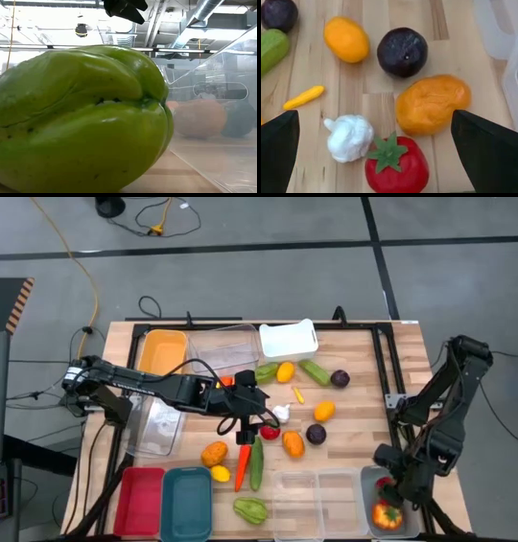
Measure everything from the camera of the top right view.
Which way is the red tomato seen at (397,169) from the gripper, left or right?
Right.
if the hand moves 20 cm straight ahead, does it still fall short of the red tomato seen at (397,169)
No.
